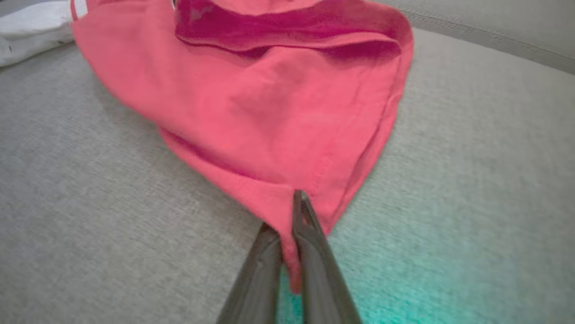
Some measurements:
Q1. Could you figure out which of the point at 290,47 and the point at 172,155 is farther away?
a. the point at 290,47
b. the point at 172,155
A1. a.

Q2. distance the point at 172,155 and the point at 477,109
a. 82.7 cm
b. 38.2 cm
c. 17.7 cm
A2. c.

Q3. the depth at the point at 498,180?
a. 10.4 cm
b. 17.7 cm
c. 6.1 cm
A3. a.

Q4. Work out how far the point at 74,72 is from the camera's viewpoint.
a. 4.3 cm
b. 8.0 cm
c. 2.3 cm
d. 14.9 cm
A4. d.

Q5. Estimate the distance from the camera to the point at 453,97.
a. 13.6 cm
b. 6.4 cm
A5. a.

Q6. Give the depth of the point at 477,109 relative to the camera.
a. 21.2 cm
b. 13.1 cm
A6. b.

